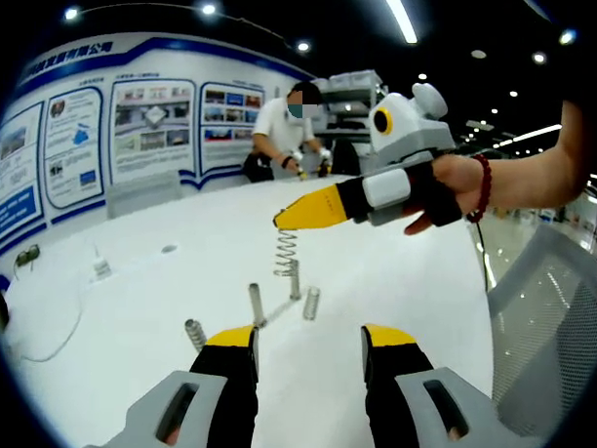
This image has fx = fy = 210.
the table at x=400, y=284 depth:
28.9 cm.
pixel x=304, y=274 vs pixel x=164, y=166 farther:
Pixel x=164, y=166.
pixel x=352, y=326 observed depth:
21.8 cm.
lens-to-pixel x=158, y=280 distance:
29.2 cm.
